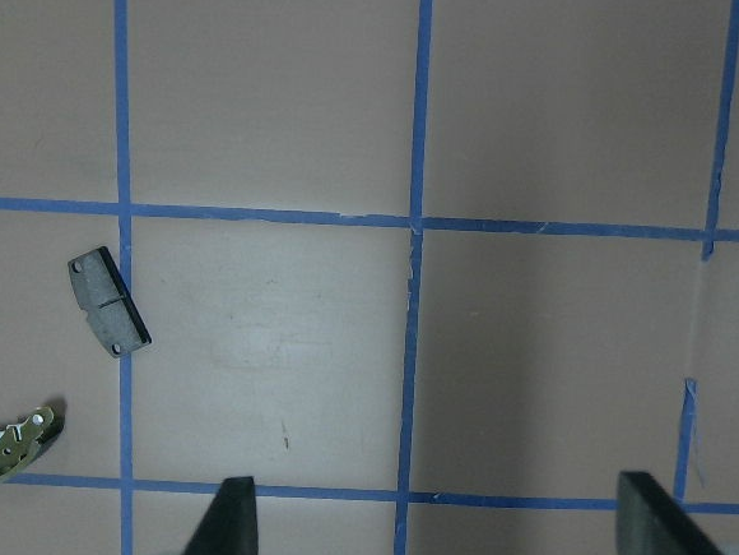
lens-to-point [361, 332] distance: 50 cm
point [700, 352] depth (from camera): 49 cm
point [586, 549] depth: 52 cm
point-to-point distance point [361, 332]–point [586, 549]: 28 cm
